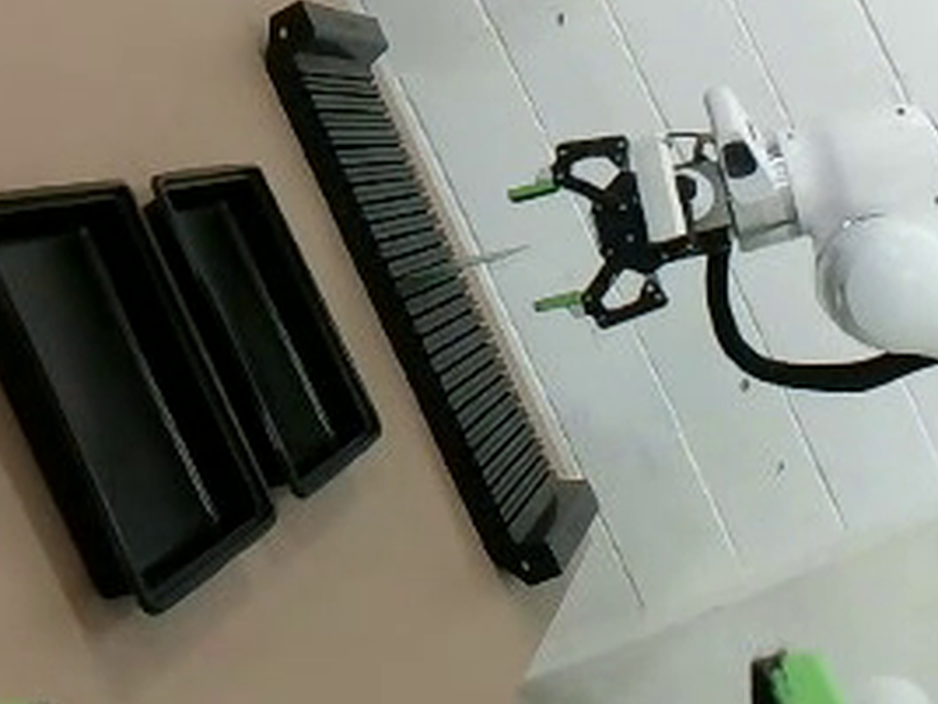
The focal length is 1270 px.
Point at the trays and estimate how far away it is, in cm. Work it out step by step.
Pixel: (106, 387)
Edge pixels: (25, 193), (200, 583)
Size in the image = sqrt((200 - 25)^2 + (583 - 193)^2) = 427 px
Real size ≈ 19.2 cm
Distance from the camera = focal length * real size / size in the image = 1270 * 19.2 / 427 = 57.1 cm
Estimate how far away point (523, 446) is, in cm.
106.5
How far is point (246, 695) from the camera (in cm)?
58.7
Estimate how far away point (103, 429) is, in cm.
56.9
